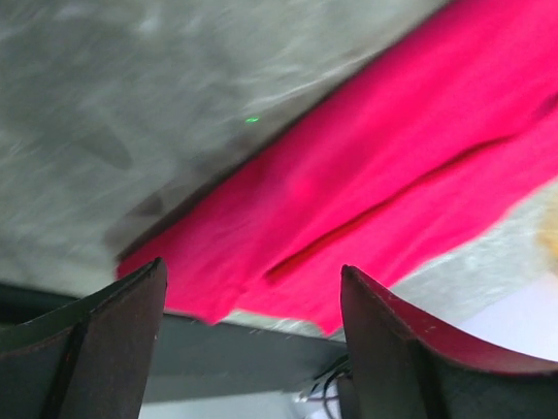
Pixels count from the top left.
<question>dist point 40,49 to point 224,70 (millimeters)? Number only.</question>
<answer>52</answer>
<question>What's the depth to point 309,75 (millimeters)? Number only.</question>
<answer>147</answer>
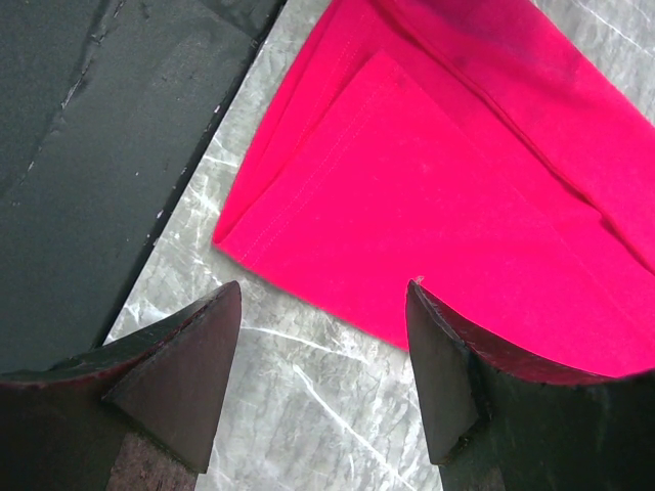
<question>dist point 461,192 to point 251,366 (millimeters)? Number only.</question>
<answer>172</answer>
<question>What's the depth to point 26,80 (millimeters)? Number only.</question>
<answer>185</answer>
